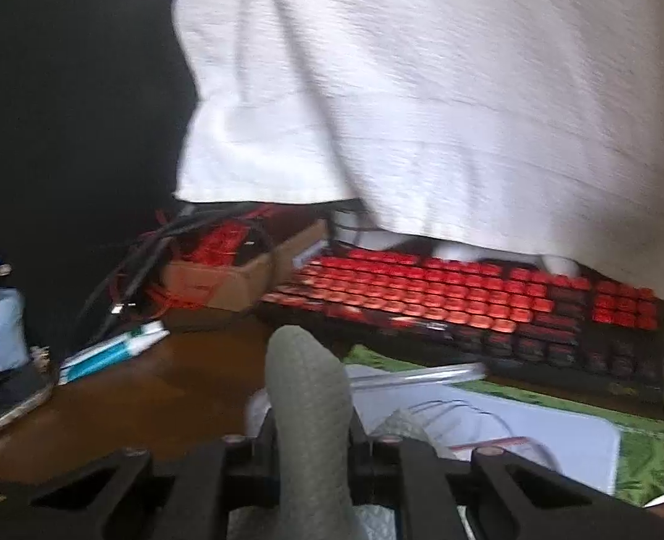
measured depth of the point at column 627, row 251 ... 14.6 in
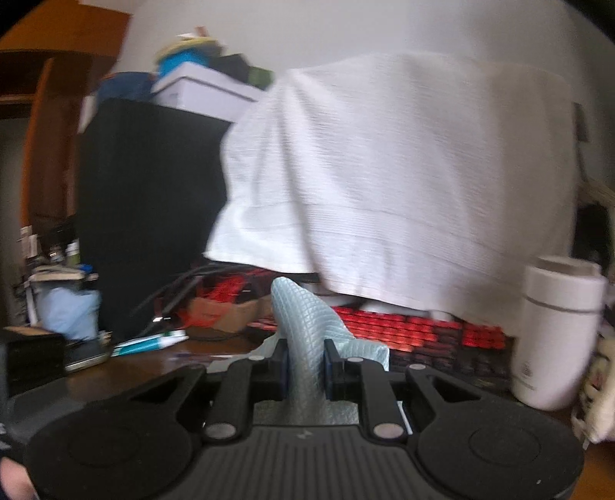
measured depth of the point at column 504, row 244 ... 13.2 in
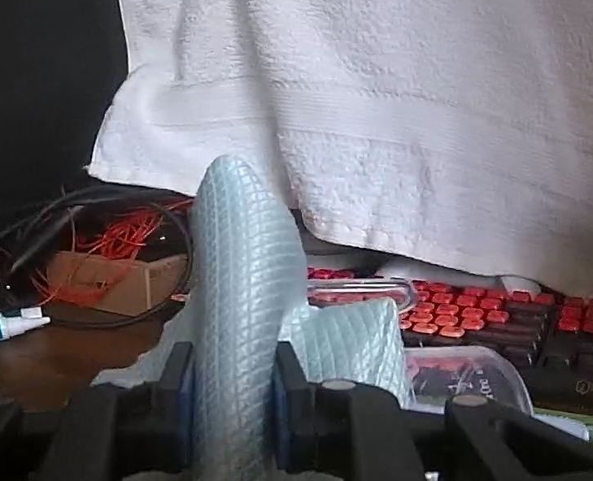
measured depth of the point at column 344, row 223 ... 19.6 in
